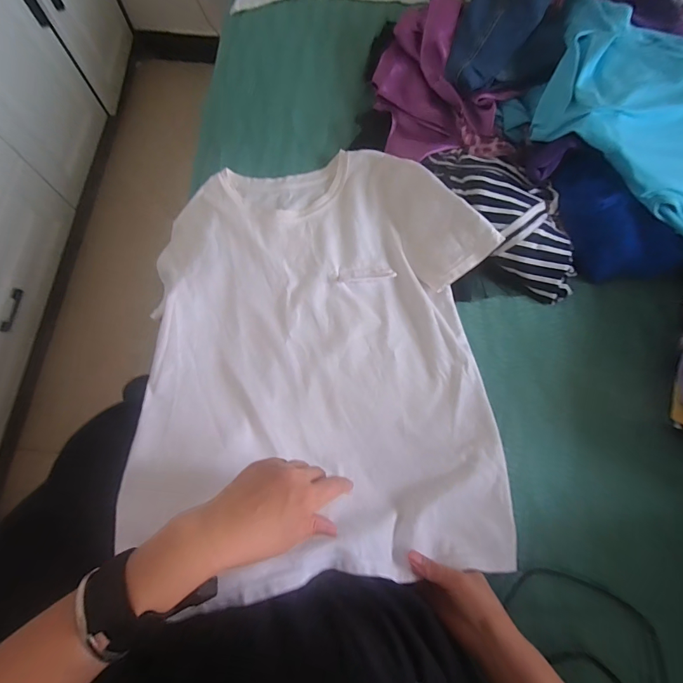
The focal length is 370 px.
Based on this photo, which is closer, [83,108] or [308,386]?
[308,386]

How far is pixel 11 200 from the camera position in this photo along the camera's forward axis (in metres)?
0.87

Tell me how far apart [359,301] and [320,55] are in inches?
19.58

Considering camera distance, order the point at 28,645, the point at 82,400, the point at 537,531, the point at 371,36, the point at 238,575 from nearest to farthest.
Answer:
the point at 28,645 → the point at 238,575 → the point at 537,531 → the point at 371,36 → the point at 82,400

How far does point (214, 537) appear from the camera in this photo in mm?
270

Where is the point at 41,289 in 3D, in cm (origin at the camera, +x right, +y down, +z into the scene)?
(-81.8, -13.8, 97.4)

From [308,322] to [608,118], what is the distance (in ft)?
1.49

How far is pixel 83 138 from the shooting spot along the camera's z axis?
1111mm

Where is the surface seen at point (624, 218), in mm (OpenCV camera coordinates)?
(378, -163, 506)

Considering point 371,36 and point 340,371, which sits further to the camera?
point 371,36

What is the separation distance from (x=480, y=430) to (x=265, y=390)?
28.5 centimetres

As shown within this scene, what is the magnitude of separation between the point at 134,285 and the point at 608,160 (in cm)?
121.0

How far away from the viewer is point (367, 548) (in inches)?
14.93

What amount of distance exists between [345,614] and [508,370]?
1.174ft

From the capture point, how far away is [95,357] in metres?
1.08

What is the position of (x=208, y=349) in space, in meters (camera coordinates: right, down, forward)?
(-0.189, 0.013, 0.510)

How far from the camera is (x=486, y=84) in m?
0.56

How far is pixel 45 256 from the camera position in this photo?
97.4 cm

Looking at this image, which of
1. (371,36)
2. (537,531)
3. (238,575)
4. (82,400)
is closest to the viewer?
(238,575)

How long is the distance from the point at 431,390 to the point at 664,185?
0.39 m

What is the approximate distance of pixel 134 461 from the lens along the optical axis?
428mm

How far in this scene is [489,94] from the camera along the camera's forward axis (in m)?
0.54

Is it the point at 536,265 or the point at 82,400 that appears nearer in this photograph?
the point at 536,265
